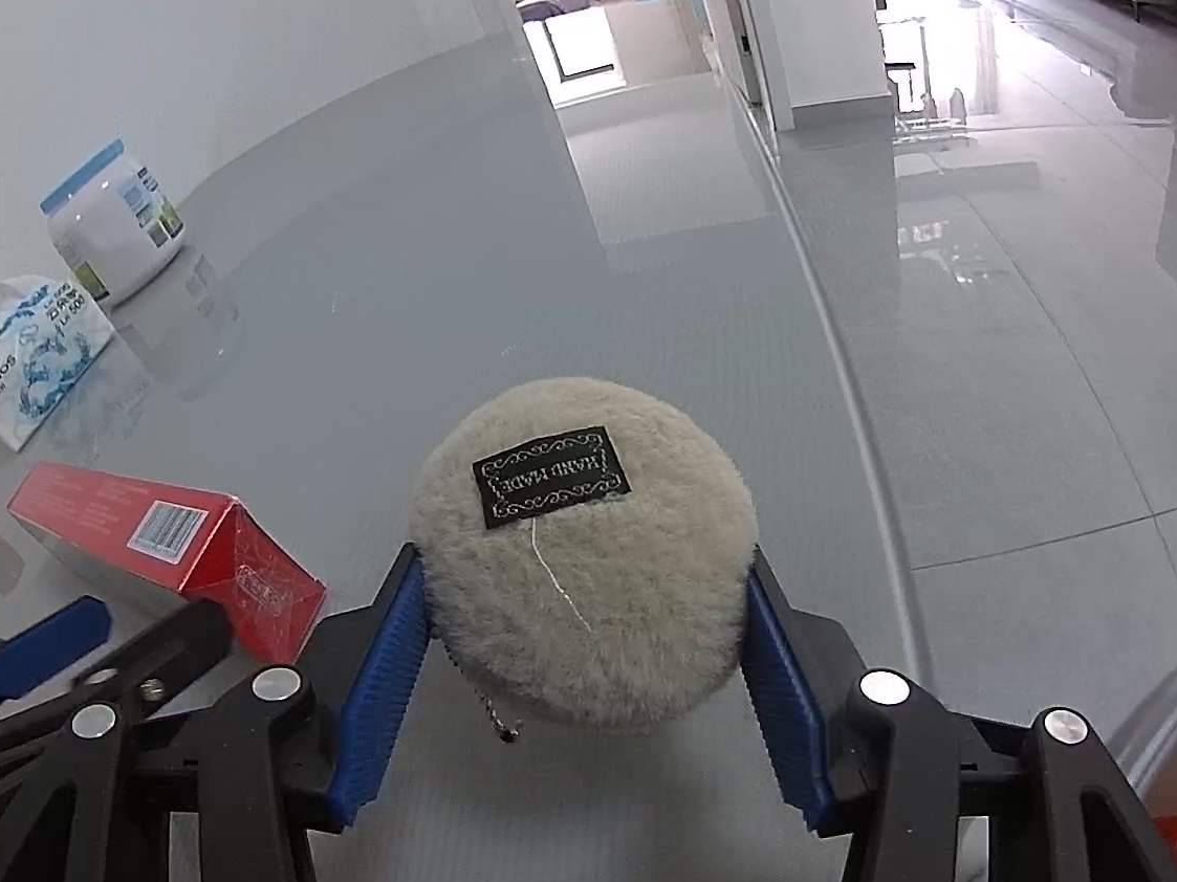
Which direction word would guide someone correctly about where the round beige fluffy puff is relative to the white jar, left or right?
right

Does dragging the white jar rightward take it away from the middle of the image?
no

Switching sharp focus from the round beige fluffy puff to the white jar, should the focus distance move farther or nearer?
farther

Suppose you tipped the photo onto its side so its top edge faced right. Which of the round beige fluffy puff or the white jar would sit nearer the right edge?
the white jar

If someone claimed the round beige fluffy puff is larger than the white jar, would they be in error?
yes

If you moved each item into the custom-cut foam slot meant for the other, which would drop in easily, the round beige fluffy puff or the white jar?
the round beige fluffy puff

